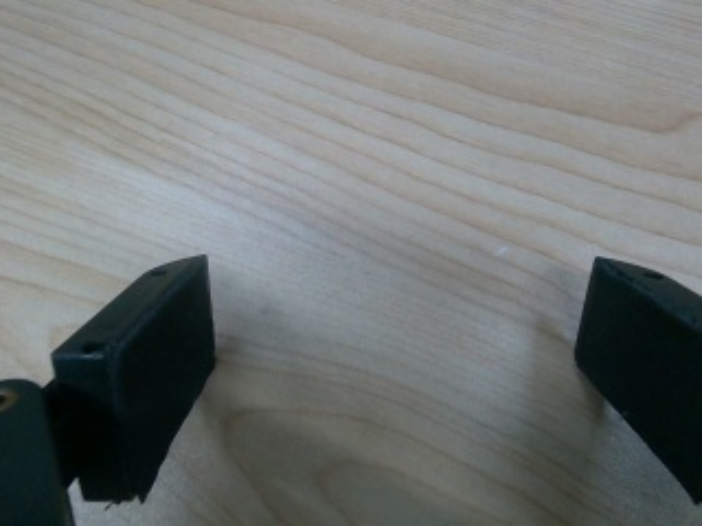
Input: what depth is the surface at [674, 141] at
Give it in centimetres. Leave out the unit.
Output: 13.0
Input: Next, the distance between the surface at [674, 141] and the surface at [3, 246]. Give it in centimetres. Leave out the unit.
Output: 17.6
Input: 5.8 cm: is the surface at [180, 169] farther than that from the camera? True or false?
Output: True.
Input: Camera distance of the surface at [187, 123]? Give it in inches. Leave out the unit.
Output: 5.3
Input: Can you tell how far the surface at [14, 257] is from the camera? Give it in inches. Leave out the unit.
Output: 4.5
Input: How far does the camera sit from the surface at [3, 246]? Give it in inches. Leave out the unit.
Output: 4.5
